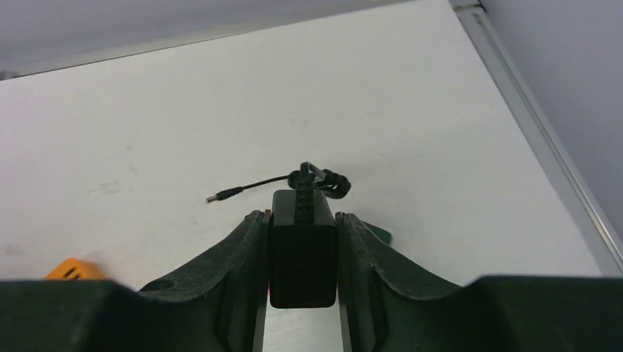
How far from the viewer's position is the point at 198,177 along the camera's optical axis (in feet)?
1.38

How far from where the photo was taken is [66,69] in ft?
1.63

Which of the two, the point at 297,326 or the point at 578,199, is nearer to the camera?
the point at 297,326

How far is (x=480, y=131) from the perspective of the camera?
436mm

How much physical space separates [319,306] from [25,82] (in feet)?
1.89

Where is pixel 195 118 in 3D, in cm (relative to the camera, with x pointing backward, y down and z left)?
(-45.5, -7.6, 15.2)

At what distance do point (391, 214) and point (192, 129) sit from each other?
0.887 feet

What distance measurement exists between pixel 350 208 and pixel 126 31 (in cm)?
42.5

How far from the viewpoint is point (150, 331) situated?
4.6 centimetres

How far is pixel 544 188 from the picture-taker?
0.40 meters

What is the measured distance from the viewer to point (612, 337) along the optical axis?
0.098 feet

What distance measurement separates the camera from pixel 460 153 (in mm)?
424

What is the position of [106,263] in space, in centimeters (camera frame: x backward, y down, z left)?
(-37.9, 9.7, 22.6)

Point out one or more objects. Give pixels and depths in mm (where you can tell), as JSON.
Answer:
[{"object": "thin black wire", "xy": [252, 186]}, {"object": "black block", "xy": [303, 251], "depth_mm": 127}]

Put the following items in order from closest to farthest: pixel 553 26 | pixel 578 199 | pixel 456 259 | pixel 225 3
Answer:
pixel 456 259, pixel 578 199, pixel 553 26, pixel 225 3

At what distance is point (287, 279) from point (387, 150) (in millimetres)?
324

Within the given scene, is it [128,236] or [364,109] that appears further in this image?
[364,109]

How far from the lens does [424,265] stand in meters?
0.37
